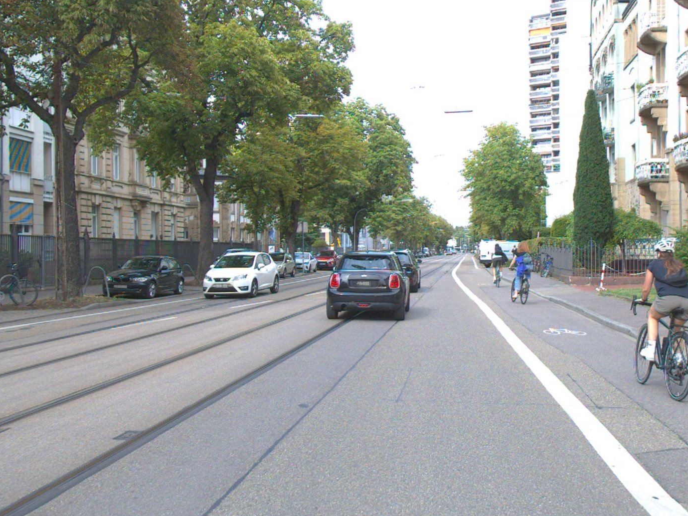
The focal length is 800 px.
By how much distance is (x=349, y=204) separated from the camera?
73.9 m

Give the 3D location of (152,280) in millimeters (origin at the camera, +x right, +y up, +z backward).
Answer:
(-6751, -757, -29090)

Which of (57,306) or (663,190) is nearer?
(57,306)

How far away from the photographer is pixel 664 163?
37.9m

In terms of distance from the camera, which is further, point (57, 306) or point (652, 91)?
point (652, 91)

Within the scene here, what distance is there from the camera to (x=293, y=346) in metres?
12.5

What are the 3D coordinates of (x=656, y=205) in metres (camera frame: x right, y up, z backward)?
(16.09, 2.58, -40.36)

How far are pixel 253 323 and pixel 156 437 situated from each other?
397 inches

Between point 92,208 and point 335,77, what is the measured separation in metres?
18.8

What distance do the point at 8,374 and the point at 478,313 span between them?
1128 centimetres

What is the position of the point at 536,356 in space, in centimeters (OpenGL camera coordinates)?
(277, -136, -1146)

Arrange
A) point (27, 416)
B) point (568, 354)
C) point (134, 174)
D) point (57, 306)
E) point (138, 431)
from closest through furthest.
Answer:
point (138, 431), point (27, 416), point (568, 354), point (57, 306), point (134, 174)

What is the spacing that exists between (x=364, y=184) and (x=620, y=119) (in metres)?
27.3

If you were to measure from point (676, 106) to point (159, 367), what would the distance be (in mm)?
33380

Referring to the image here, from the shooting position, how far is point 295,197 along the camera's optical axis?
47733 millimetres

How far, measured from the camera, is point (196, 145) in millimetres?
33821

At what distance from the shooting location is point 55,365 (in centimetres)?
1073

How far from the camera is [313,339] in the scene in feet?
44.6

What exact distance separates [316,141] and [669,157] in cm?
2269

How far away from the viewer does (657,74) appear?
40.2m

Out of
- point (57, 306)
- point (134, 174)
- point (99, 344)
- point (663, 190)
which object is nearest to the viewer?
point (99, 344)

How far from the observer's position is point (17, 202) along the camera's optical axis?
1602 inches

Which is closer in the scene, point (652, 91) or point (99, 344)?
point (99, 344)
